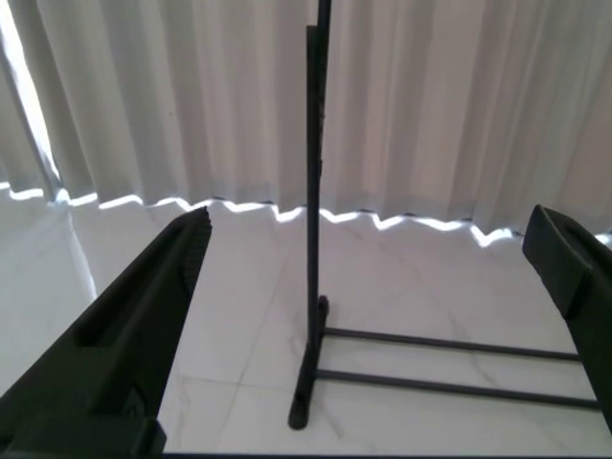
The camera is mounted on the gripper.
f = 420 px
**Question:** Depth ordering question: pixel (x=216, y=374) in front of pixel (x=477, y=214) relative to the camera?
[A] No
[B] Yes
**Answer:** [B] Yes

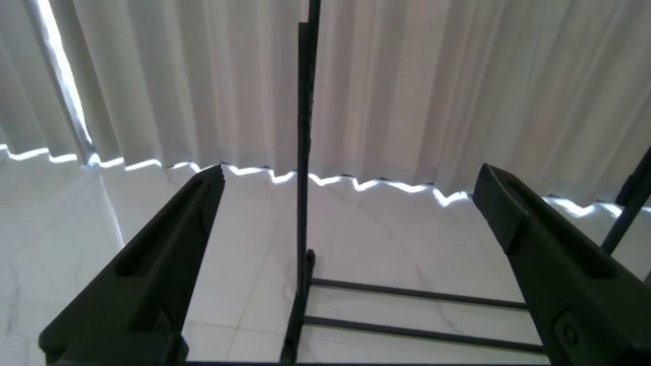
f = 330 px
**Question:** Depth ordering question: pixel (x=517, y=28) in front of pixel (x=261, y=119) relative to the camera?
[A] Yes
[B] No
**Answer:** [A] Yes

